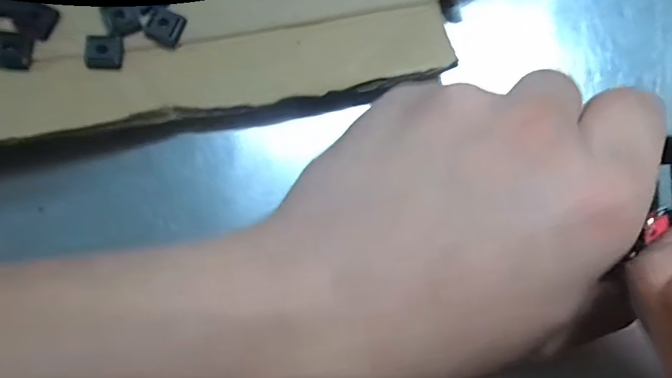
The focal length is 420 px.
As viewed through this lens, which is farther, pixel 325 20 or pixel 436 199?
pixel 325 20

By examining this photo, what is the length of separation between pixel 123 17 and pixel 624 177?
0.183 metres

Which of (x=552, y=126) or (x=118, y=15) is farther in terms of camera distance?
(x=118, y=15)

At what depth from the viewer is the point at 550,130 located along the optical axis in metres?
0.104

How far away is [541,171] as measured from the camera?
101mm

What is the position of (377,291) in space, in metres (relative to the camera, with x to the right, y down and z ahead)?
(0.010, 0.024, 0.099)

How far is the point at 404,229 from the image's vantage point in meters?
0.104

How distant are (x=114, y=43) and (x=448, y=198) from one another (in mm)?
146

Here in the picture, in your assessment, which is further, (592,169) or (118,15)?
(118,15)

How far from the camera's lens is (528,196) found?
100 millimetres

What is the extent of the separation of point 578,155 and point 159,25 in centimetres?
15.9

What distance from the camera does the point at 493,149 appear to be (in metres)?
0.103

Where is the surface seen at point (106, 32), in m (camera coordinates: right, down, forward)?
(-0.092, -0.063, 0.168)

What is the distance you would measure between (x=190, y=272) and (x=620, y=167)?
139mm

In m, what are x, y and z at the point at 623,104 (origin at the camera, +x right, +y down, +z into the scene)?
(0.084, -0.025, 0.123)

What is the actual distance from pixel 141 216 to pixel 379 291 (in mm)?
108

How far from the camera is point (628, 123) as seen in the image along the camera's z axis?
116 mm

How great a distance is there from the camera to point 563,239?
0.319ft

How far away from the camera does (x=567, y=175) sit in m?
0.100

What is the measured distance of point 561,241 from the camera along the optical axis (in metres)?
0.097
